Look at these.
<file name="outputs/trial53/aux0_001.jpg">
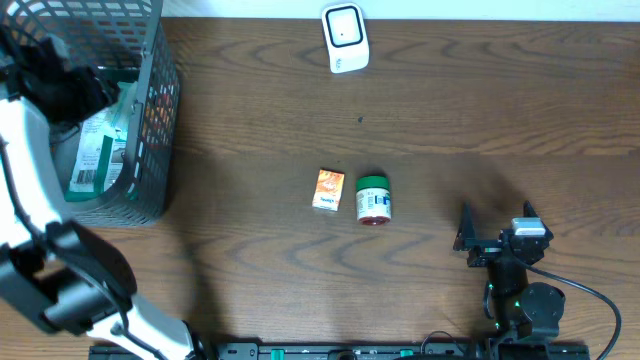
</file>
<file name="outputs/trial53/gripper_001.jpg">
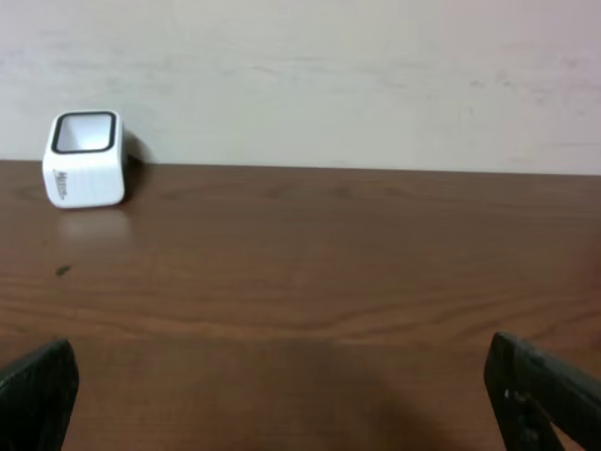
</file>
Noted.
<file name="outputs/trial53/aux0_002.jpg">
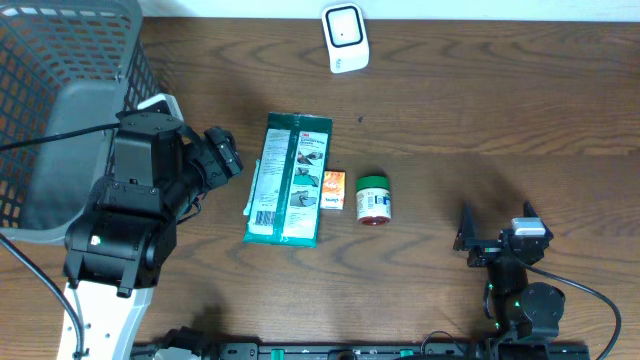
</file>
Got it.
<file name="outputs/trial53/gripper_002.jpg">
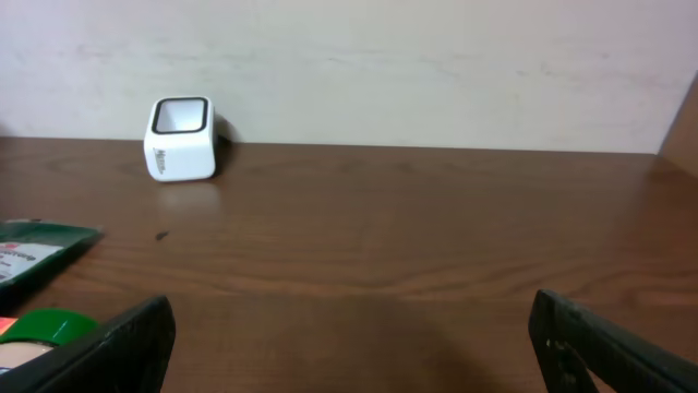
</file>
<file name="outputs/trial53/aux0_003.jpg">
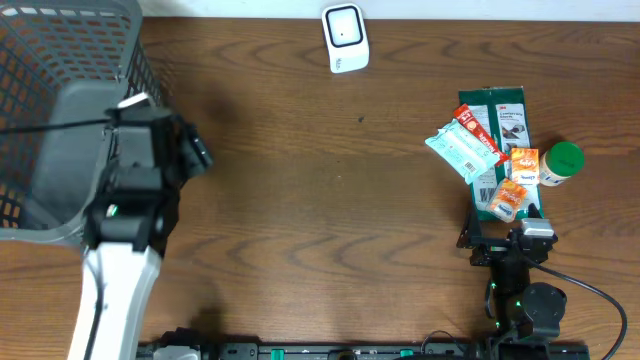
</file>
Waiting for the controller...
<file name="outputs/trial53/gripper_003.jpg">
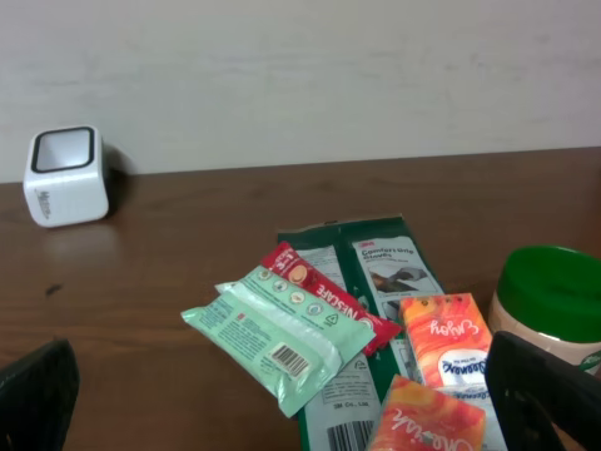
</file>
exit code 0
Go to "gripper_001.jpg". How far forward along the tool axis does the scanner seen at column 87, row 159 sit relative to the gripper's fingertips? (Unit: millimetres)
Roughly 383mm.
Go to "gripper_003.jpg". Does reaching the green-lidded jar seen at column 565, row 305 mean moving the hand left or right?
Confirmed: right.
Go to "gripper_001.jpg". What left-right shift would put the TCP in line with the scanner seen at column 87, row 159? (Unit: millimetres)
I'd say 219mm to the left.
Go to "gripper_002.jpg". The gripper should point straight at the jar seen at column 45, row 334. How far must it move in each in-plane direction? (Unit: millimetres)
Approximately 176mm to the left and 88mm down.
